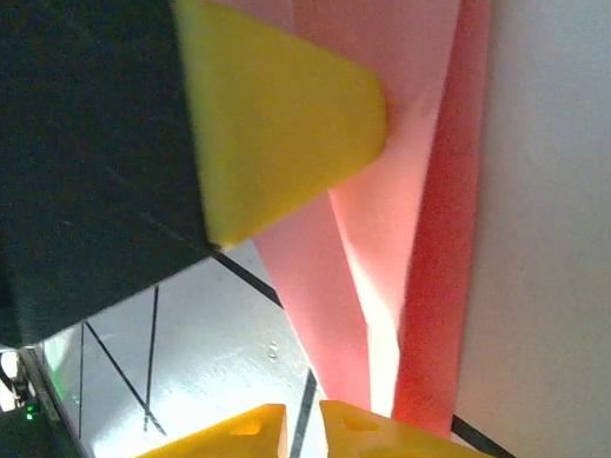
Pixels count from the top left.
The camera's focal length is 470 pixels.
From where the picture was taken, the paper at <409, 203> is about 10.1 centimeters away.
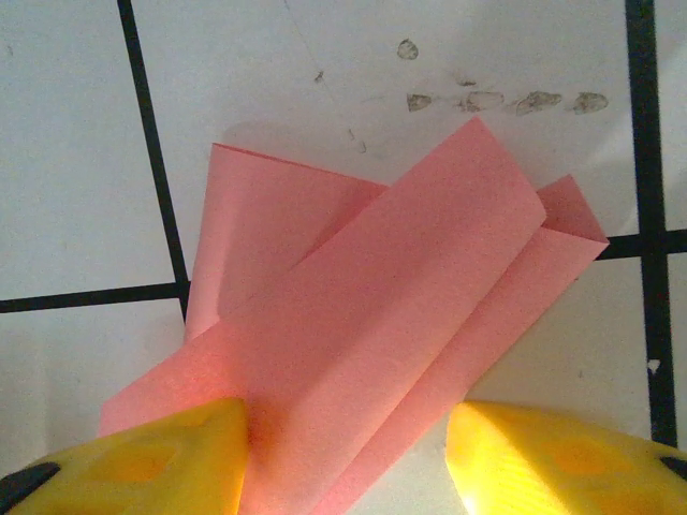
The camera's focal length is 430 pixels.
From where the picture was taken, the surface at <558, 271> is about 7.6 centimeters away.
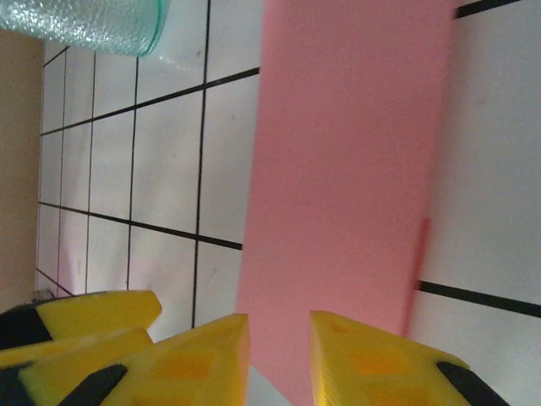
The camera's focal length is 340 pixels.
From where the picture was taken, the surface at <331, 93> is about 15.3 centimeters away.
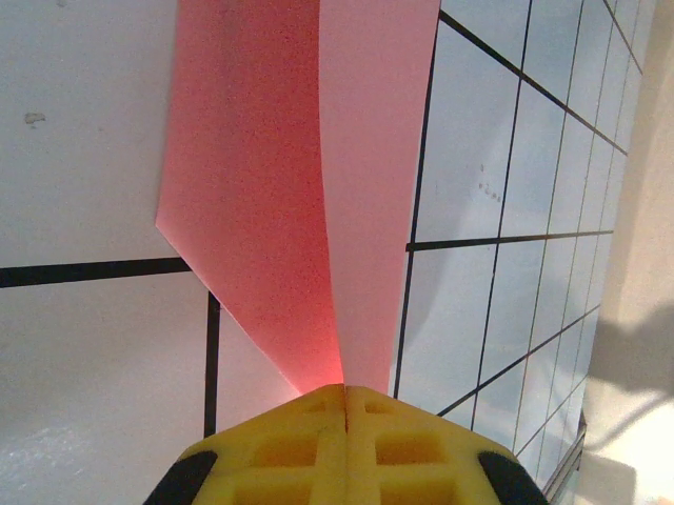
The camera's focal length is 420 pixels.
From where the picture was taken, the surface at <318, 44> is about 12.8 centimeters away.
